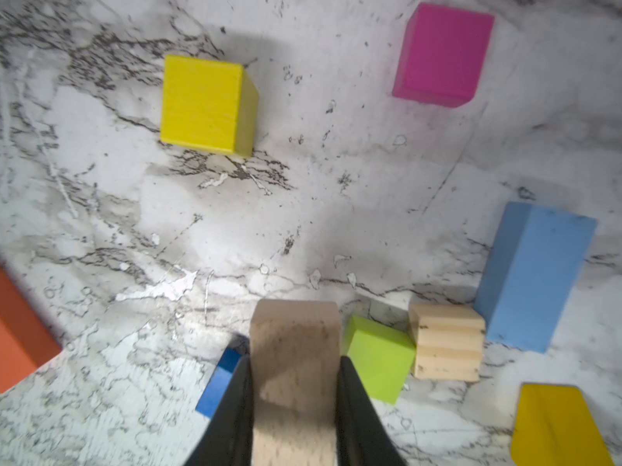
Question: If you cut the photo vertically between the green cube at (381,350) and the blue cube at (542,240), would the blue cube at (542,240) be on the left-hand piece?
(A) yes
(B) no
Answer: (B) no

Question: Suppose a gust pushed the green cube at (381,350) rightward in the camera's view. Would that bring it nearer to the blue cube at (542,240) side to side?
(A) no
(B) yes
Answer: (B) yes

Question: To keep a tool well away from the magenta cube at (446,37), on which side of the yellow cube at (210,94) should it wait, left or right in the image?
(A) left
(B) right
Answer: (A) left

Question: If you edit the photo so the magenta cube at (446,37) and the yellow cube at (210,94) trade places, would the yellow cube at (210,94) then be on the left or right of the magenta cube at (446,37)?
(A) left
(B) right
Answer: (B) right

